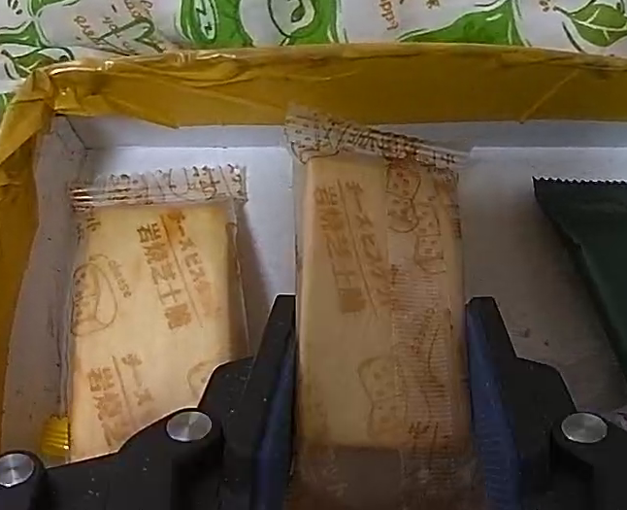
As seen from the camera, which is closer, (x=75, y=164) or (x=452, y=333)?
(x=452, y=333)

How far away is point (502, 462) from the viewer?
0.081m

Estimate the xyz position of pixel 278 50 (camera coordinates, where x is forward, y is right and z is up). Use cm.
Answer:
(12.1, -0.8, 4.3)

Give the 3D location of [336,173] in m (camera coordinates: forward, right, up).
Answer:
(0.125, 0.005, 0.017)

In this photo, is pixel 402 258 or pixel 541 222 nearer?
pixel 402 258

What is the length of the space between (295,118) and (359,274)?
4.2 cm

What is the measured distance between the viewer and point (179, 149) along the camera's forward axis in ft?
0.482

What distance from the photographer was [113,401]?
0.376 feet

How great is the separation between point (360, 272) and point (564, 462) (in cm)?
5.5

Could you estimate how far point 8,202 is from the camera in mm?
115

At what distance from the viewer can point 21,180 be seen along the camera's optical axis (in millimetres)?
119

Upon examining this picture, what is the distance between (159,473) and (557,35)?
5.39 inches

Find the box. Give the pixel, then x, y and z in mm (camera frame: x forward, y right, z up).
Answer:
[41,109], at (118, -60, 29)

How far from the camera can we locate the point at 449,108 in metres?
0.138

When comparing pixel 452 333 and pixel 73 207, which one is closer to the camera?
pixel 452 333

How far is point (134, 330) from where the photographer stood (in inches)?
4.83

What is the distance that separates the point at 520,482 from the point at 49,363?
0.340ft

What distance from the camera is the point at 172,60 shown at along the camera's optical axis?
120 mm
